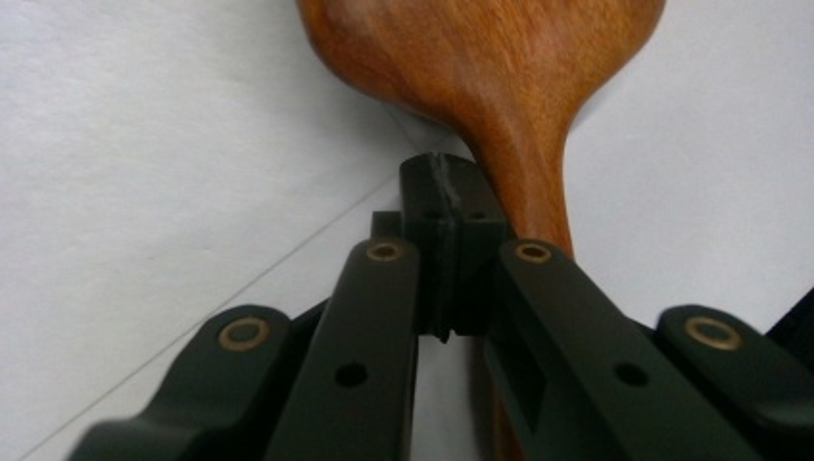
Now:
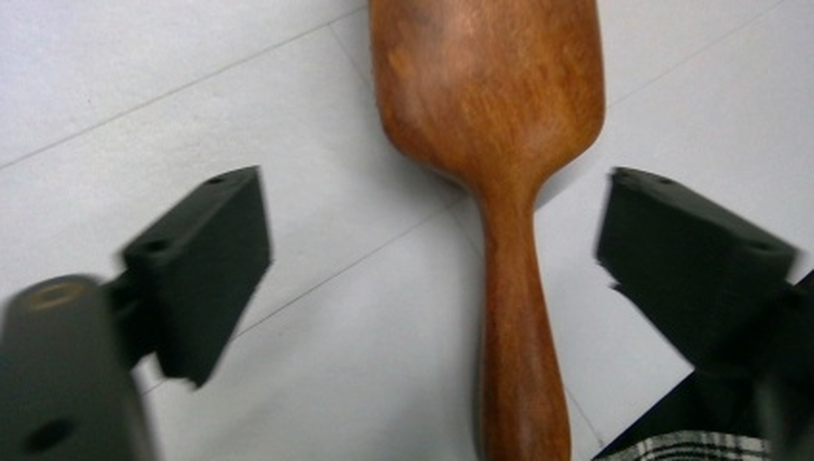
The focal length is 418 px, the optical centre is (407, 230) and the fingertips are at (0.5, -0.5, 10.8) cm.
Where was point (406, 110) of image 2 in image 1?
[344, 3]
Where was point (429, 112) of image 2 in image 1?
[384, 4]
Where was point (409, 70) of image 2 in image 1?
out of view
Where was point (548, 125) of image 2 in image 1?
[587, 14]
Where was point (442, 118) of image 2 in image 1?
[409, 12]
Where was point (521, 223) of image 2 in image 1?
[546, 182]
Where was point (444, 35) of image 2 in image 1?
out of view
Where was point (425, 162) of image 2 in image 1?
[386, 94]
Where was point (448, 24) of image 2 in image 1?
out of view
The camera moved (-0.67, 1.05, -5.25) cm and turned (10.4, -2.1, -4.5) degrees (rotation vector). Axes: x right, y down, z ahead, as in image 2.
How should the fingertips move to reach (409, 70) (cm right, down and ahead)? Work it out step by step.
Match in image 1: out of view, so can't triangulate
Depth by eye ≈ 13.3 cm
Right of the camera = (x - centre x) · depth / focal length = (409 - 407) · 13.3 / 418 = 0.1 cm
Down from the camera = (y - centre y) · depth / focal length = (70 - 230) · 13.3 / 418 = -5.1 cm
From the fingertips = (right, down, depth) - fingertips = (0.1, -5.1, 13.3) - (0.5, -0.5, 10.8) = (-0.4, -4.6, 2.5) cm
Between the fingers? no
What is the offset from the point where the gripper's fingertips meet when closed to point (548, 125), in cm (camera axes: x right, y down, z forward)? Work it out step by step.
Match in image 1: (587, 14)
Lens distortion: small
With the camera's turn undone = (587, 14) rotated by (-10.4, 2.1, 4.5) degrees = (605, 114)
Shift in x = 605 - 548 = 57 px
Pixels from centre = 605 - 407 = 198 px
Depth = (focal length · move right - pixels from centre · move ahead) / shift = (418 · (-0.67) - 198 · (-5.25)) / 57 = (-280.06 - (-1039.5)) / 57 = 759.44 / 57 = 13.3 cm
Right of the camera = (x - centre x) · depth / focal length = (548 - 407) · 13.3 / 418 = 4.5 cm
Down from the camera = (y - centre y) · depth / focal length = (125 - 230) · 13.3 / 418 = -3.3 cm
From the fingertips = (right, down, depth) - fingertips = (4.5, -3.3, 13.3) - (0.5, -0.5, 10.8) = (4.0, -2.8, 2.5) cm
Between the fingers? no
